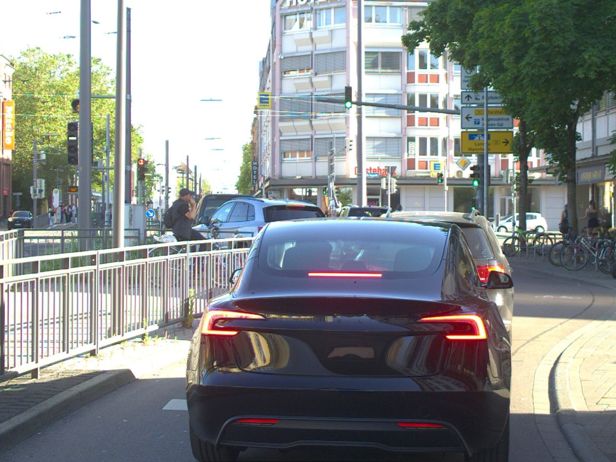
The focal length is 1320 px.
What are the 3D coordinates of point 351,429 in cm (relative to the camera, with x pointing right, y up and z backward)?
(22, -102, -680)

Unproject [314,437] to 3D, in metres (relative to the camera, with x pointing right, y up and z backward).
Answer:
(0.04, -1.06, -6.78)

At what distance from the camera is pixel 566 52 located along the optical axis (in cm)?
2778

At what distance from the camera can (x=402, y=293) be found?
6848mm

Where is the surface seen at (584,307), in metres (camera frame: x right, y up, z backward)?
(4.12, -1.14, -19.72)

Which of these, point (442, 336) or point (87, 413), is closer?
point (442, 336)

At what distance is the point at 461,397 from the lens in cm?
678

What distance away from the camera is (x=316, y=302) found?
692 cm

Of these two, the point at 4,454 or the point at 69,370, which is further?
the point at 69,370

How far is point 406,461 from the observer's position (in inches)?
307

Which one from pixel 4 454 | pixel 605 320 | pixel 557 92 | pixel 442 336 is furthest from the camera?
pixel 557 92

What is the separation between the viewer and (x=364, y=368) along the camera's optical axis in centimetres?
683

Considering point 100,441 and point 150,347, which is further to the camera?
point 150,347

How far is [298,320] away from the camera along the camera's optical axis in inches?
273

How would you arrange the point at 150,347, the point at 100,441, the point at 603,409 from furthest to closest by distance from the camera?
the point at 150,347, the point at 603,409, the point at 100,441

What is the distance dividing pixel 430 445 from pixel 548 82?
22.8 meters

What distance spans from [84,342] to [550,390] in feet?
13.1

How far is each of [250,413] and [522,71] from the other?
24209 mm

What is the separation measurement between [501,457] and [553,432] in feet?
6.35

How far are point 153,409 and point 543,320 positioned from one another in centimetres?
883

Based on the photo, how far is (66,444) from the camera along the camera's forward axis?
8.41 m

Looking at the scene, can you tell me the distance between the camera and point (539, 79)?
28934 millimetres

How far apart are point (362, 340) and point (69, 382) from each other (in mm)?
4207
